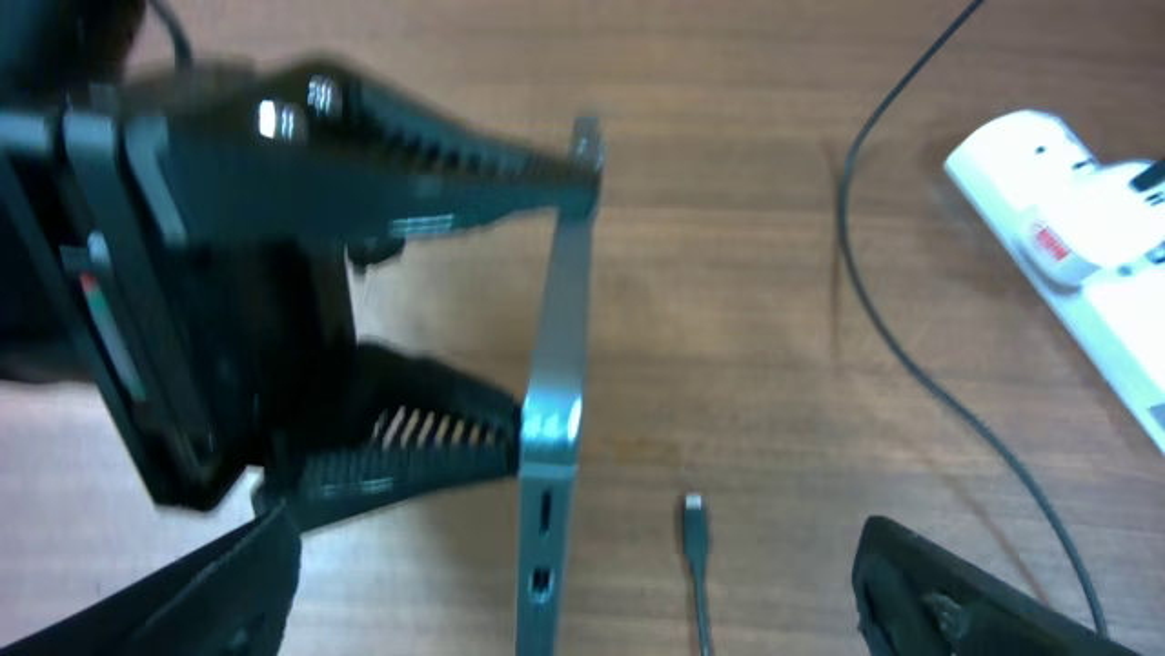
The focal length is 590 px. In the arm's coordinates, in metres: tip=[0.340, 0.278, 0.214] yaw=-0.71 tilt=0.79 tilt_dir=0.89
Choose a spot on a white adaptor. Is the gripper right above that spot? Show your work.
White adaptor: at (1074, 219)
Spot straight below the gripper: (575, 543)
Gap right in the picture ≈ 0.247 m
Gap up in the picture ≈ 0.156 m
Picture right, in the arm's axes = (cos(yaw), sin(yaw)) = (cos(-0.71), sin(-0.71)) = (0.758, -0.652)
Picture up, in the arm's axes = (-sin(yaw), cos(yaw)) = (0.652, 0.758)
Move = gap right × picture right + gap up × picture up = 0.247 × (0.758, -0.652) + 0.156 × (0.652, 0.758) = (0.289, -0.043) m
New position = tip + move = (0.340, 0.278) + (0.289, -0.043) = (0.629, 0.235) m
Distance to move = √(0.289² + (-0.043)²) = 0.292 m
Lined up (within 0.02 m)? 0.292 ≥ 0.02, so no
